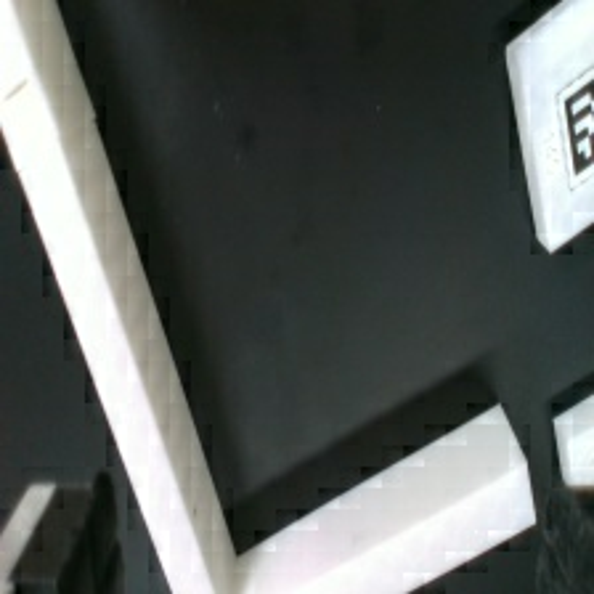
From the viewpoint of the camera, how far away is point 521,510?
0.635 ft

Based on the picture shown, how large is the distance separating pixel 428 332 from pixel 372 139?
62 millimetres

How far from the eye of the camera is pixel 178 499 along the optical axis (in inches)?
7.66

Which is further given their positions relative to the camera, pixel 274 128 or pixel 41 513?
pixel 274 128

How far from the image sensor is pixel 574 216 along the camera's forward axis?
183mm

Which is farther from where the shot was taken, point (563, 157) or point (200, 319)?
point (200, 319)

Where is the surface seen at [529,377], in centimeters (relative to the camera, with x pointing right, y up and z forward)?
(11.5, -2.4, 21.3)

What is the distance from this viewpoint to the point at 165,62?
185 millimetres

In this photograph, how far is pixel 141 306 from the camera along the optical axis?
19.5 centimetres

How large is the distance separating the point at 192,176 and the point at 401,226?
0.099 m

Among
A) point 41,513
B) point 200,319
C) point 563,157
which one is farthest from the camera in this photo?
point 200,319

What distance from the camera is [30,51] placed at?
6.27 inches

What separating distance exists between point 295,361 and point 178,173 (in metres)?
0.076

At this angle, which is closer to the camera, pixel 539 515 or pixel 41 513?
pixel 41 513

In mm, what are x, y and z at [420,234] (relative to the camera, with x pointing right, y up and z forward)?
(56, 15, 199)

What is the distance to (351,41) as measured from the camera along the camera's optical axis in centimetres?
18.2

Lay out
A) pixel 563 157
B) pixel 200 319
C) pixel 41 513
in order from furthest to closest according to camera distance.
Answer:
1. pixel 200 319
2. pixel 563 157
3. pixel 41 513

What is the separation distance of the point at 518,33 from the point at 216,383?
167 millimetres

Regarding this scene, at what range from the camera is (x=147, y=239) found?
0.201 meters

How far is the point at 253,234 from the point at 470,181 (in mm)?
102

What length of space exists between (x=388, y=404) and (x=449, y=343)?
0.035 metres

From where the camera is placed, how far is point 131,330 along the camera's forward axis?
18.3 cm

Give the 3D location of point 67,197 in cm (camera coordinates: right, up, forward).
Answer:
(-9.3, 2.1, 16.7)
